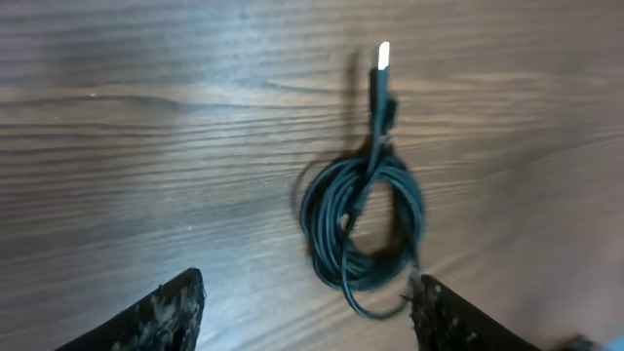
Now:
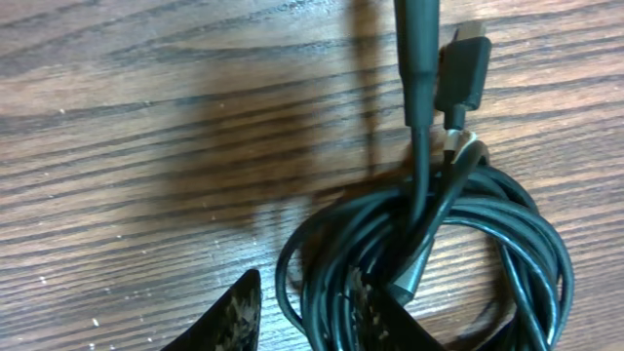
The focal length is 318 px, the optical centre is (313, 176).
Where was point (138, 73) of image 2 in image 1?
[249, 89]
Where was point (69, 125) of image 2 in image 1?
[208, 109]
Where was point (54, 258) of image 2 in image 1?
[176, 184]
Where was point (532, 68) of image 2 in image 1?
[414, 115]
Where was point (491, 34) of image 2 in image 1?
[400, 97]
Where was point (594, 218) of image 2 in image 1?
[436, 189]
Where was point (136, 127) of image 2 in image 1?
[241, 115]
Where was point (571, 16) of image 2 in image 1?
[429, 94]
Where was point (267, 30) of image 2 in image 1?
[311, 80]
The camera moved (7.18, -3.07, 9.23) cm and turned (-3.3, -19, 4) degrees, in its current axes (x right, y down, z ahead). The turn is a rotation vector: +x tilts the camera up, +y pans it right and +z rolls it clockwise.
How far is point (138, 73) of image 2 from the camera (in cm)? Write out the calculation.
Match in image 1: (249, 89)
Lens distortion: small
Without the rotation = (249, 89) rotated by (3.3, 19, -4) degrees = (349, 71)
Disparity in x = 349 - 138 = 211 px
Pixels from centre = 349 - 313 = 36 px
Depth = (focal length * move right - pixels from centre * move ahead) / disparity = (318 * 7.18 - 36 * 9.23) / 211 = (2283.24 - 332.28) / 211 = 1950.96 / 211 = 9.2 cm
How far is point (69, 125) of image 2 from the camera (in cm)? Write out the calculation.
Match in image 1: (208, 109)
Lens distortion: small
Without the rotation = (208, 109) rotated by (3.3, 19, -4) degrees = (312, 97)
Disparity in x = 312 - 69 = 243 px
Pixels from centre = 312 - 313 = -1 px
Depth = (focal length * move right - pixels from centre * move ahead) / disparity = (318 * 7.18 - (-1) * 9.23) / 243 = (2283.24 - (-9.23)) / 243 = 2292.47 / 243 = 9.4 cm
